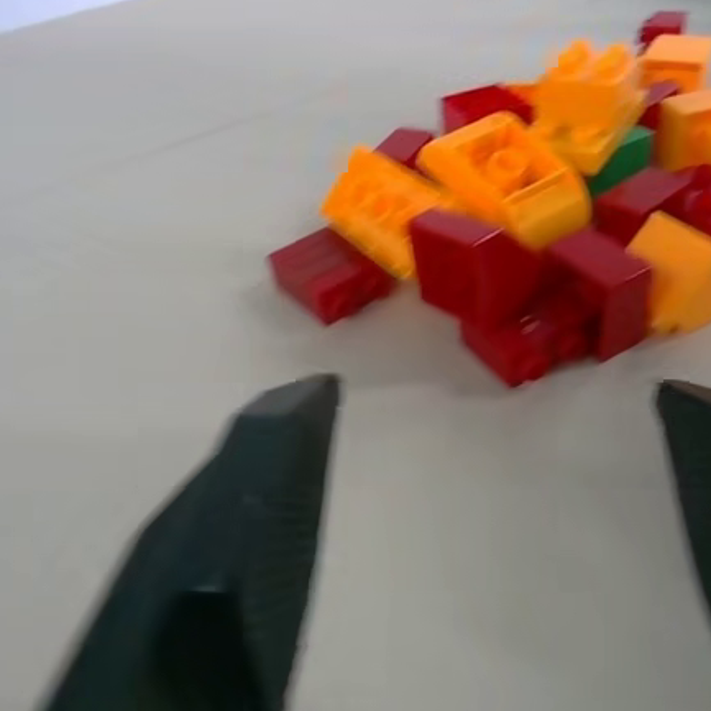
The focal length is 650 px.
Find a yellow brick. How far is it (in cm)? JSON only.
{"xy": [700, 275], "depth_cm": 18.8}
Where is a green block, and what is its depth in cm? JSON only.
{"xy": [629, 158], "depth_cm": 22.9}
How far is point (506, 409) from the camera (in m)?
0.185
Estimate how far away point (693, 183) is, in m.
0.216
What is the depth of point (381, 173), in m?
0.227
